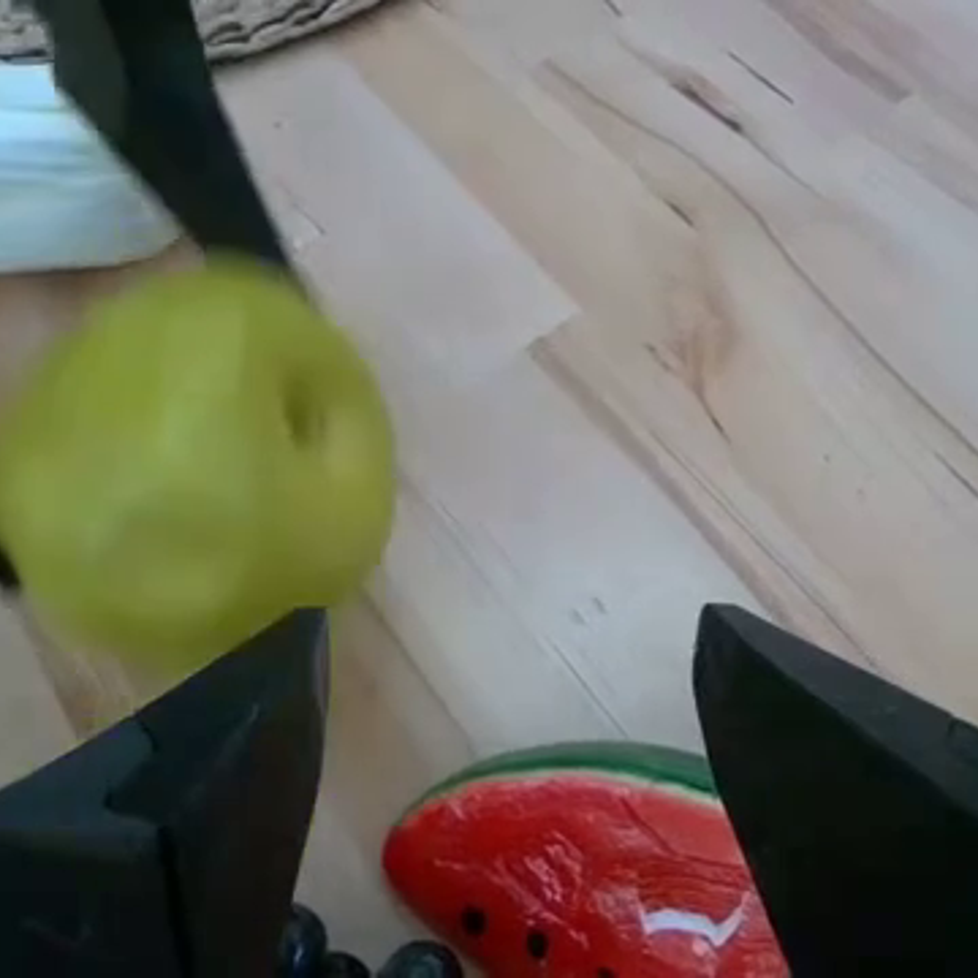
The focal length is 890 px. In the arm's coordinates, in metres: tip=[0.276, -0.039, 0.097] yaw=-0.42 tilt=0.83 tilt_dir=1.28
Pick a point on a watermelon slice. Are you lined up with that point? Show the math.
Watermelon slice: at (574, 857)
Spot straight below the gripper: (545, 752)
Error right in the image ≈ 0.005 m
Error up in the image ≈ -0.019 m
Image right, in the arm's axes = (cos(yaw), sin(yaw)) = (cos(-0.42), sin(-0.42)) = (0.913, -0.408)
Image up, in the arm's axes = (-sin(yaw), cos(yaw)) = (0.408, 0.913)
Move = error right * image right + error up * image up = 0.005 * (0.913, -0.408) + (-0.019) * (0.408, 0.913) = (-0.003, -0.019) m
Goal = tip + move = (0.276, -0.039) + (-0.003, -0.019) = (0.273, -0.058) m
Length of the move = sqrt((-0.003)^2 + (-0.019)^2) = 0.019 m
Lined up (within 0.02 m)? 0.019 < 0.02, so yes
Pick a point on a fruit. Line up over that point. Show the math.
Fruit: at (194, 465)
Spot straight below the gripper: (545, 752)
Error right in the image ≈ -0.051 m
Error up in the image ≈ 0.034 m
Image right, in the arm's axes = (cos(yaw), sin(yaw)) = (cos(-0.42), sin(-0.42)) = (0.913, -0.408)
Image up, in the arm's axes = (-sin(yaw), cos(yaw)) = (0.408, 0.913)
Move = error right * image right + error up * image up = -0.051 * (0.913, -0.408) + 0.034 * (0.408, 0.913) = (-0.033, 0.052) m
Goal = tip + move = (0.276, -0.039) + (-0.033, 0.052) = (0.243, 0.013) m
Length of the move = sqrt((-0.033)^2 + 0.052^2) = 0.062 m
Lined up to begin with (within 0.02 m)? 0.062 >= 0.02, so no
